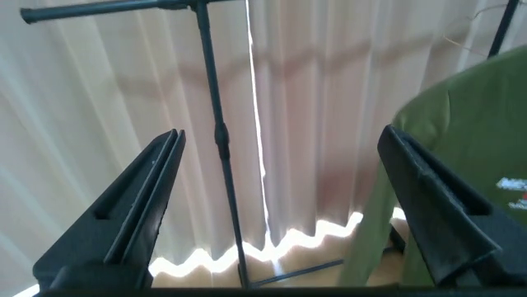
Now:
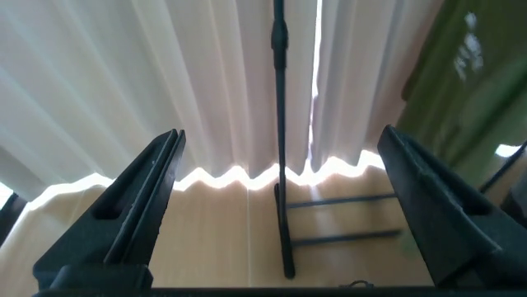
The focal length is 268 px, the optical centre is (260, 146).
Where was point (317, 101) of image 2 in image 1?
[266, 179]
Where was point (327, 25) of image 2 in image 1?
[264, 119]
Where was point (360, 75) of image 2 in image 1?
[299, 154]
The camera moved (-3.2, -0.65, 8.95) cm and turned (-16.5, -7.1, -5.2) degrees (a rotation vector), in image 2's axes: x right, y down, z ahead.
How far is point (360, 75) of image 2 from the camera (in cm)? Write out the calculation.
In image 1: (299, 154)
Lens distortion: small
Corrected for the turn = (299, 154) rotated by (16.5, 7.1, 5.2) degrees = (338, 80)
Disparity in x = 338 - 360 = -22 px
Pixels from centre = 338 - 260 = 78 px
Depth = (focal length * move right - pixels from centre * move ahead) / disparity = (268 * (-3.2) - 78 * 8.95) / (-22) = (-857.6 - 698.1) / (-22) = -1555.7 / (-22) = 70.7 cm
